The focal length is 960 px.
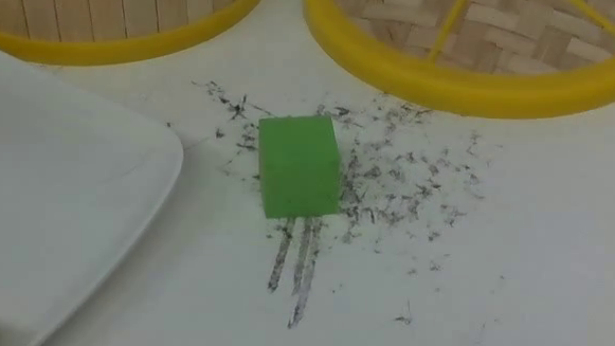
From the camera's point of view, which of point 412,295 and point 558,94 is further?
point 558,94

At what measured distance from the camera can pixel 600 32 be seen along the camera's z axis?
53.9cm

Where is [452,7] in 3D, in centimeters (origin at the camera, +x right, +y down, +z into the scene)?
(8.1, -9.2, 54.1)

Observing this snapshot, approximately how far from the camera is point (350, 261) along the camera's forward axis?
436mm

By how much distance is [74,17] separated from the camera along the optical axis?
51.5cm

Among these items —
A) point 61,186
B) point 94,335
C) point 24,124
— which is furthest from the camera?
point 24,124

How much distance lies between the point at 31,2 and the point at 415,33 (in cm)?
20.9

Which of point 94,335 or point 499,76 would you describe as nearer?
point 94,335

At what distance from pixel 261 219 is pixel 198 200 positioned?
0.033m

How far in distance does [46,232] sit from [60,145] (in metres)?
0.060

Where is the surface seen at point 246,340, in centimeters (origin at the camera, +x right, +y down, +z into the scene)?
(-2.6, 7.0, 40.0)

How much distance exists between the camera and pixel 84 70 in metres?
0.534

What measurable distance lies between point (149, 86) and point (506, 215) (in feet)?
0.669

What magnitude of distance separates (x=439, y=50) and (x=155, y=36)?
0.158 meters

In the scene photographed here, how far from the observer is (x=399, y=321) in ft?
1.351

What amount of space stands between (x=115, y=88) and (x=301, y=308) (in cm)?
18.3

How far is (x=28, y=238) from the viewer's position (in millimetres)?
431

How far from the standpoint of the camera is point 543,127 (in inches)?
20.17

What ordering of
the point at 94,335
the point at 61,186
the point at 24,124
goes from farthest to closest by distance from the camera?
the point at 24,124, the point at 61,186, the point at 94,335

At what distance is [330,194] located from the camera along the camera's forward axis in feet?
1.471

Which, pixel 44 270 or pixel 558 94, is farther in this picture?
pixel 558 94

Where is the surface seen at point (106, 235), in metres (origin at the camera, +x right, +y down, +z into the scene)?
(-0.092, 0.028, 0.433)

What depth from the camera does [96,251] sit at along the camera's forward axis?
425 millimetres
